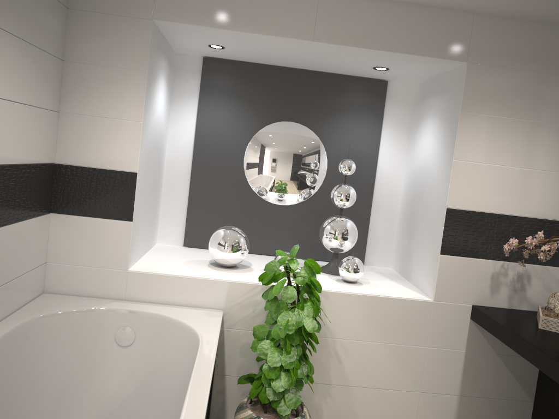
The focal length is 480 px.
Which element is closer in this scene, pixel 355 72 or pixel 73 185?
pixel 73 185

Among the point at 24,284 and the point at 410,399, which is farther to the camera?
the point at 410,399

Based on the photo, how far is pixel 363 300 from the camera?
283 centimetres

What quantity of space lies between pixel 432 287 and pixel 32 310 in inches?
86.8

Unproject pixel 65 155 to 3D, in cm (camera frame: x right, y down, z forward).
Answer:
(-118, -21, 267)

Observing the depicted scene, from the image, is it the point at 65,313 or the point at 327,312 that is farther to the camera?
the point at 327,312

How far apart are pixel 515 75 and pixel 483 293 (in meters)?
1.29

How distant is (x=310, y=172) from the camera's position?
355cm

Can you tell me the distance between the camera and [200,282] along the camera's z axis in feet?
9.08

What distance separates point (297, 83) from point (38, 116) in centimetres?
179

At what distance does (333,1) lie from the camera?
2.69 m

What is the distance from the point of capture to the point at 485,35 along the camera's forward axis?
2.76 metres

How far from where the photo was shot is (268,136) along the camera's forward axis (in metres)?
3.52

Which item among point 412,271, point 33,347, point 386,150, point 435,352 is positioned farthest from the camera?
point 386,150

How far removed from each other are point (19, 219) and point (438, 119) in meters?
2.47

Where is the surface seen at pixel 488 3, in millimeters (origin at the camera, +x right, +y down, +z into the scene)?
(1117, -1018, 2582)

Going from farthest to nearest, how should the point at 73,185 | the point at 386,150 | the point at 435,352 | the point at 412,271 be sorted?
the point at 386,150 > the point at 412,271 > the point at 435,352 > the point at 73,185

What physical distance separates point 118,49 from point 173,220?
4.47 feet

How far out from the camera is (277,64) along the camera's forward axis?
11.3 ft

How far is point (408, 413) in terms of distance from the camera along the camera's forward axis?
290 cm

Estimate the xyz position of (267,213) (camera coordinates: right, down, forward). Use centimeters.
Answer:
(-9, 15, 359)

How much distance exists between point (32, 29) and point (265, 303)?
184 centimetres

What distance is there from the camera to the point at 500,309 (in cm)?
286
